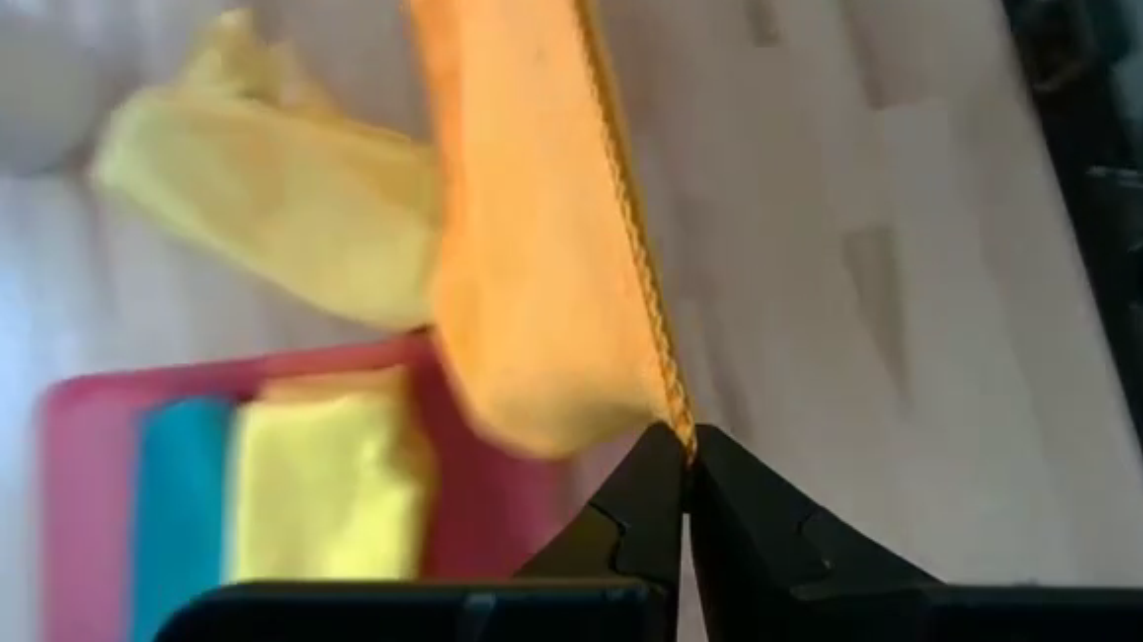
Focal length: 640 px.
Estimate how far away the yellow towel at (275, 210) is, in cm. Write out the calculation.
Physical size: about 10.7 cm
Edges: (241, 266), (336, 113)
Size in the image = sqrt((336 - 241)^2 + (266 - 113)^2) = 180 px
Distance from the camera = focal length * physical size / size in the image = 640 * 10.7 / 180 = 38.0 cm
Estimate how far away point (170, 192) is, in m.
0.358
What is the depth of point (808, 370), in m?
0.382
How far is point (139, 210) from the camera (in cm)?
40.7
